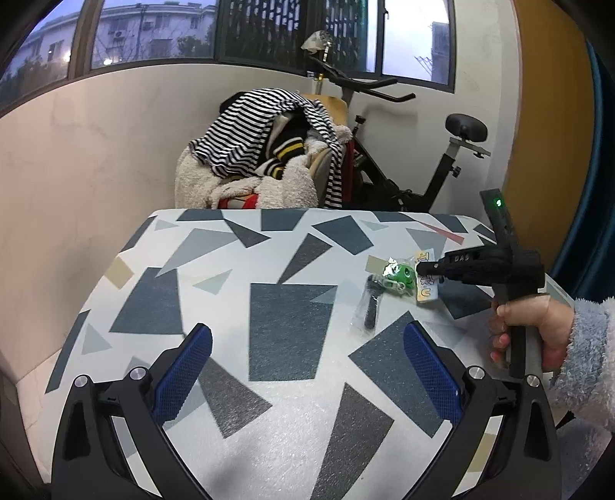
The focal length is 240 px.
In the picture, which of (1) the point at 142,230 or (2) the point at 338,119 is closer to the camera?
(1) the point at 142,230

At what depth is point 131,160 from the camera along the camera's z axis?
675 mm

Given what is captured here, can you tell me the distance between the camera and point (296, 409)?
18.1 cm

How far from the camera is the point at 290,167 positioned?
2.146 ft

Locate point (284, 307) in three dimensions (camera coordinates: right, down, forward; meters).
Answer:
(-0.027, 0.064, 0.290)

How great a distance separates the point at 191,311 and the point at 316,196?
0.493 m

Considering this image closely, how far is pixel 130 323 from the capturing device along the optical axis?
9.17 inches

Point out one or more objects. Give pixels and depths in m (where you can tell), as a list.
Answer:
- patterned table (268, 319): 0.271 m
- exercise bike (440, 179): 0.906 m
- dark wrapped stick (371, 307): 0.295 m
- blue curtain (599, 192)

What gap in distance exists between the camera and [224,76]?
82.0cm

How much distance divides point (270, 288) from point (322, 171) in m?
0.464

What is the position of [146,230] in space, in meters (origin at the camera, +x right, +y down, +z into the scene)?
(-0.335, -0.053, 0.415)

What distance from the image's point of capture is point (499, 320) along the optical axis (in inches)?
7.70

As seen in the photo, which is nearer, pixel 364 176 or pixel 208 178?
pixel 208 178

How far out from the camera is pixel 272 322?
26.8 cm

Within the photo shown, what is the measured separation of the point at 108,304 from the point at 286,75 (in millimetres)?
1439

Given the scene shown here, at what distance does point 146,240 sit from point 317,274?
0.336 meters

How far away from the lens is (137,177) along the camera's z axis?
725 mm

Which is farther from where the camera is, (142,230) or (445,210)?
(445,210)
